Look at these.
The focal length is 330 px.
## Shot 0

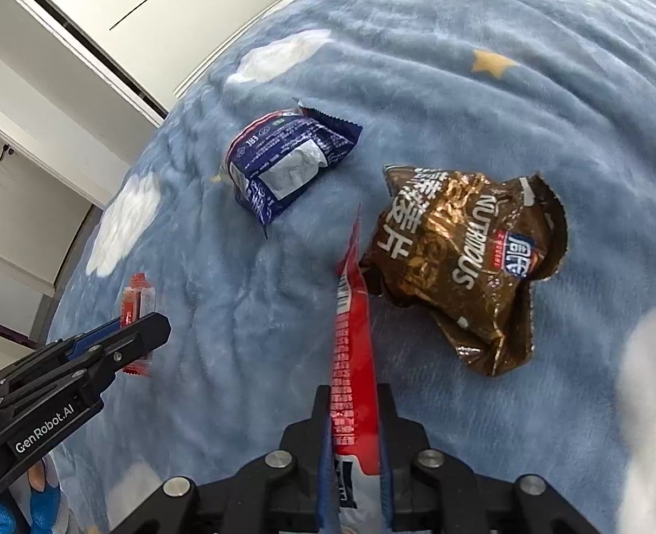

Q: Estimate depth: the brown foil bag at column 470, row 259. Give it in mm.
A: 101mm
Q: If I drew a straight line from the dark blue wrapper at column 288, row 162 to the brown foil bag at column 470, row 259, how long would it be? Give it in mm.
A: 122mm
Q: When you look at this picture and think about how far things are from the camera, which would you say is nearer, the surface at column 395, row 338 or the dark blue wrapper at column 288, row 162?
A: the surface at column 395, row 338
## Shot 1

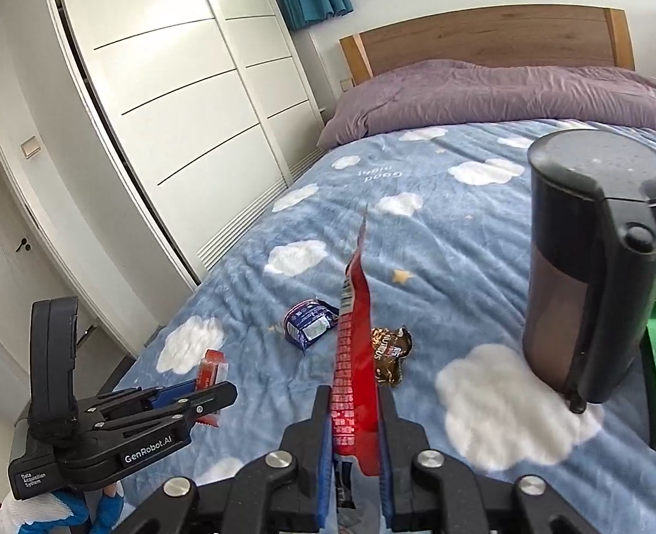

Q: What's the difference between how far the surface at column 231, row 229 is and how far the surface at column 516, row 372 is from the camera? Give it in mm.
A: 1039mm
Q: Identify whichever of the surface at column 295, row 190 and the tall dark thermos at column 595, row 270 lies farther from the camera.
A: the surface at column 295, row 190
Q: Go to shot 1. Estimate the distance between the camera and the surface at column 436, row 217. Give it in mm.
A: 607mm
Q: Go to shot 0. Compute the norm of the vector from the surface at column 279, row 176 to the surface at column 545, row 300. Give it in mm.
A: 151mm
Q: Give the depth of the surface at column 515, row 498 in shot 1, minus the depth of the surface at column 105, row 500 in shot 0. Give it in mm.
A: -125mm
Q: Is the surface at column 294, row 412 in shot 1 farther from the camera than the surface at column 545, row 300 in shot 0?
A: yes
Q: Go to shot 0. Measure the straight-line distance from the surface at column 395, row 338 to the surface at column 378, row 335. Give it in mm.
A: 8mm
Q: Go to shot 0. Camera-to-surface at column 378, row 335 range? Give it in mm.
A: 135mm
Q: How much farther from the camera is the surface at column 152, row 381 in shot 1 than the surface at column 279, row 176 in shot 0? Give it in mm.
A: 363mm
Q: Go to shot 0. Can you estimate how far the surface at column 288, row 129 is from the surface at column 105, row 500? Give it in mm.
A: 308mm
